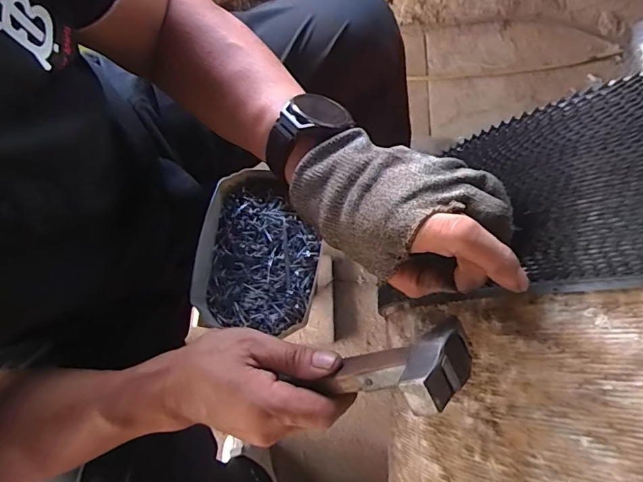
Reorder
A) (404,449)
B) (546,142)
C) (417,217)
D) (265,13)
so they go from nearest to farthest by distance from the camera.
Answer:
(417,217), (546,142), (404,449), (265,13)

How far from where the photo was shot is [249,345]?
1.058 feet

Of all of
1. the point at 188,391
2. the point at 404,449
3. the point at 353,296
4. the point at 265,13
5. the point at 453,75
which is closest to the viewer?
the point at 188,391

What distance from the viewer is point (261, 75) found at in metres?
0.353

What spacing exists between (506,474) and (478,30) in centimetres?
100.2

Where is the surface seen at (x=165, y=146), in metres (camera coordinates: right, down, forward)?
(-0.175, -0.106, 0.513)

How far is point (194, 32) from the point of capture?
0.359m

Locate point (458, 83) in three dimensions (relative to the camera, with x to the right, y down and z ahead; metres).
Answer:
(0.305, -0.350, 1.009)

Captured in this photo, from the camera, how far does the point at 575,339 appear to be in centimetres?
26.8

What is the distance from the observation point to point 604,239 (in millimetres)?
263

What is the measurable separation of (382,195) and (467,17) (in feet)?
3.118

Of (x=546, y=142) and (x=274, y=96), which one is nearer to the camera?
(x=546, y=142)

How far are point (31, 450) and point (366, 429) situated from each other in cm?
62.5

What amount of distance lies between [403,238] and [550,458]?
6.17 inches

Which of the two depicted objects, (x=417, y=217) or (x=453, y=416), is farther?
(x=453, y=416)

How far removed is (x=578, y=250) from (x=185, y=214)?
0.399m

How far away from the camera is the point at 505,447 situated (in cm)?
29.3

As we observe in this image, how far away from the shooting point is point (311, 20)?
1.615 ft

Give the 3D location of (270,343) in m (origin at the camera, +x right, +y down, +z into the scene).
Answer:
(-0.036, 0.073, 0.324)

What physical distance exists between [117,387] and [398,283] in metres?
0.220

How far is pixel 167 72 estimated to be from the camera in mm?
397

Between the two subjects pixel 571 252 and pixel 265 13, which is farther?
pixel 265 13

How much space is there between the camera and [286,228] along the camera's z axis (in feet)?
1.721
